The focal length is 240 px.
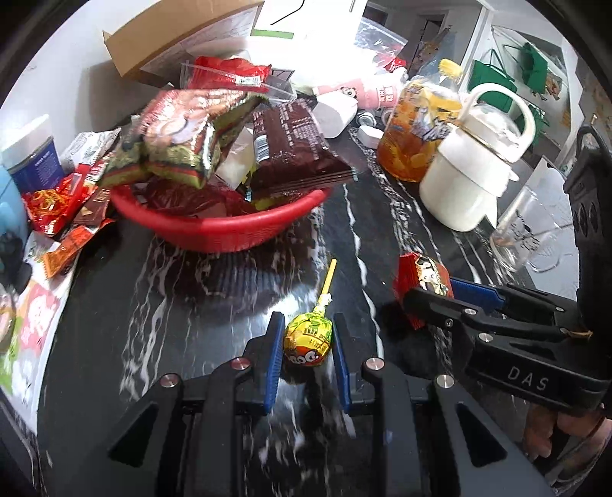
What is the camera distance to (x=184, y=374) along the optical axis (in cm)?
10.9

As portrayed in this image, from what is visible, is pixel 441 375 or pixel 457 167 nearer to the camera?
pixel 441 375

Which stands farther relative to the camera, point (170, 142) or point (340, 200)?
point (340, 200)

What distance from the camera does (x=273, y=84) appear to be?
1.054 feet

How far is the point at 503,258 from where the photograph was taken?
24.7 cm

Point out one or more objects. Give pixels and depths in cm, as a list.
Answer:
- lollipop [309,340]: 10.2 cm
- basket [226,233]: 11.0 cm

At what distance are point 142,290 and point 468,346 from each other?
19.2 cm

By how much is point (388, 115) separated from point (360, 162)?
0.259m

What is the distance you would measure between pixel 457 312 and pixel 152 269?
197 mm

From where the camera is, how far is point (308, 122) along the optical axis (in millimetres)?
145

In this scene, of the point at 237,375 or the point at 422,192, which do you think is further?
the point at 422,192

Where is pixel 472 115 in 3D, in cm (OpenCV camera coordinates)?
(18.3, -15.6, 16.9)

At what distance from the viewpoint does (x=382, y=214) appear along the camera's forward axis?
242mm

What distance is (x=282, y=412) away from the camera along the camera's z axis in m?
0.109

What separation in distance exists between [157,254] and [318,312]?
12.6 cm

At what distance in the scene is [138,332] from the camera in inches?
4.50

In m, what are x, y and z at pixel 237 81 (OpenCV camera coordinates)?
(-0.110, -0.289, 0.292)

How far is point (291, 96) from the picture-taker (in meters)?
0.307
